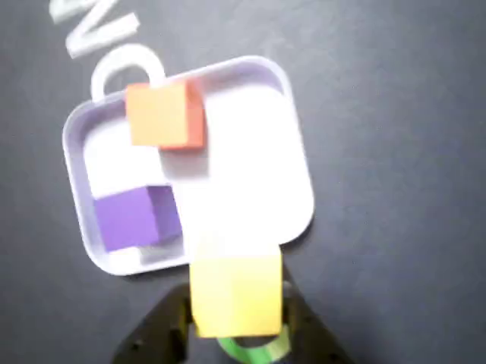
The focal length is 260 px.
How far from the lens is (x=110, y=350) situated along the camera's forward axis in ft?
0.471

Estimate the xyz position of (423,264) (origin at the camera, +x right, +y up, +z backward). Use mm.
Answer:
(87, -38, -126)

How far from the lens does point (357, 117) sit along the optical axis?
0.132 metres

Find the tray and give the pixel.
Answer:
(297, 151)

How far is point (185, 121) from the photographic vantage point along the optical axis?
4.56 inches

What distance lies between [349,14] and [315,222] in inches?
4.16

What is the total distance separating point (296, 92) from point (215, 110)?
43 millimetres

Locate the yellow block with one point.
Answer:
(234,295)

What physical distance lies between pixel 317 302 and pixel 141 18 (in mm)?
174

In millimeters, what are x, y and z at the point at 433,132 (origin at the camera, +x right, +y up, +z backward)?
(93, 26, -128)

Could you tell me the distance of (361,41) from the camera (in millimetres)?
133

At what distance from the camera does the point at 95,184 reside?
146mm

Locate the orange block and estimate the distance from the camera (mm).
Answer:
(163, 113), 117 mm

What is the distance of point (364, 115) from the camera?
13.2 cm

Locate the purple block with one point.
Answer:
(132, 217)

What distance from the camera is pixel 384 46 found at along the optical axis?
0.132 meters

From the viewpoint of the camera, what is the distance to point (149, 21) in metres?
0.141

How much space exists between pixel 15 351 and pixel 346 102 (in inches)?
9.27
